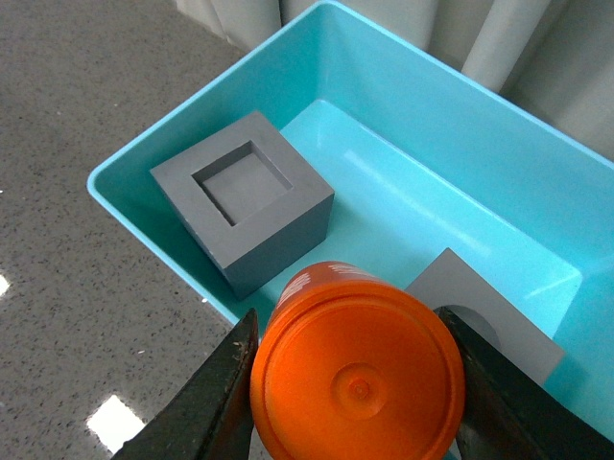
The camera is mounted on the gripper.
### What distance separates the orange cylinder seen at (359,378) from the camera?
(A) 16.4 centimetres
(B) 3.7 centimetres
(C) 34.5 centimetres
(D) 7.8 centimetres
(D) 7.8 centimetres

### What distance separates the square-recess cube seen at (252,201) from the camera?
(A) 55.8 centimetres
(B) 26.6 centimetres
(B) 26.6 centimetres

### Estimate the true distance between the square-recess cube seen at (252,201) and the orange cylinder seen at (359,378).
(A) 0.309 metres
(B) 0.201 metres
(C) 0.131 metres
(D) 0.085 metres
(B) 0.201 metres

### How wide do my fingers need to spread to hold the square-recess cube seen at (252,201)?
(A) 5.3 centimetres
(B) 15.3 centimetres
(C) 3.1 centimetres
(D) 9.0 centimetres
(D) 9.0 centimetres

